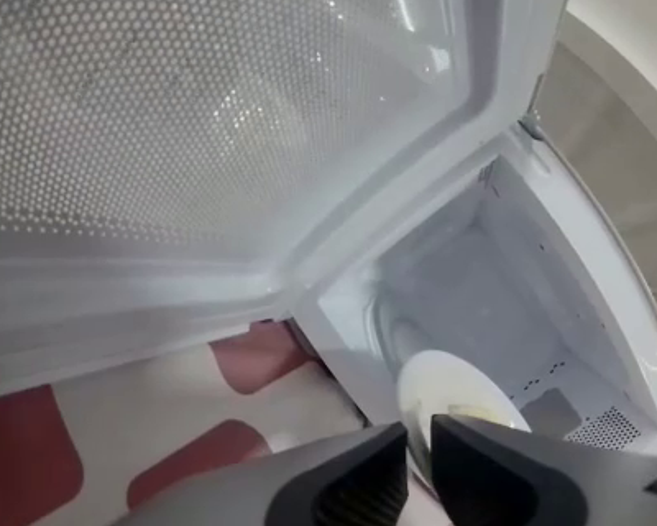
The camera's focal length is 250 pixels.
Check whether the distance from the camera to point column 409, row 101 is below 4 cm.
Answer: Nope
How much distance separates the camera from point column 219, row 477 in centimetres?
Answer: 6.0 cm
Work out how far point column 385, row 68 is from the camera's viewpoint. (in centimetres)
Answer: 8.0 cm
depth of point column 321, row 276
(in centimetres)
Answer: 18.8 cm
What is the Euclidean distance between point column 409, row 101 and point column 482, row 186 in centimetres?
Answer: 14.3 cm
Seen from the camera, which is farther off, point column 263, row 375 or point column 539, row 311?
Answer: Point column 539, row 311
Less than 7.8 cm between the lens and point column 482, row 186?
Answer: Nope
